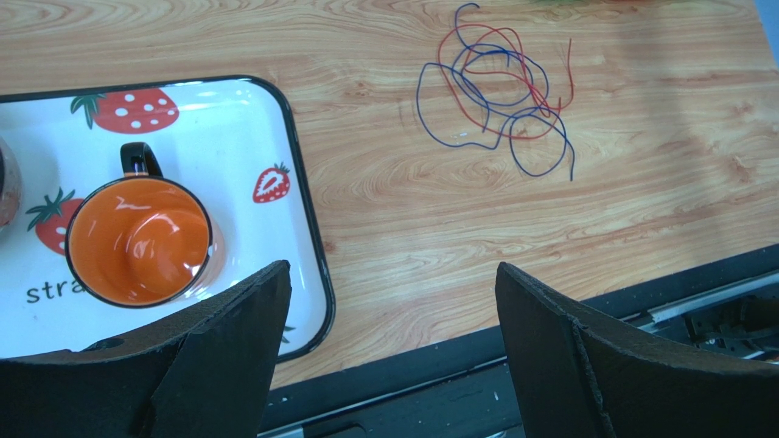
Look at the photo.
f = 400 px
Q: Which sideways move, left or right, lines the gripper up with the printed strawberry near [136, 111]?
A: left
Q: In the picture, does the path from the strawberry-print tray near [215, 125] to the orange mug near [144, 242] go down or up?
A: down
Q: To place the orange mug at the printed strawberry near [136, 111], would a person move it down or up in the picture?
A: up
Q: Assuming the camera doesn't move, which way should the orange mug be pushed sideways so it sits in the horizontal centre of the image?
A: right
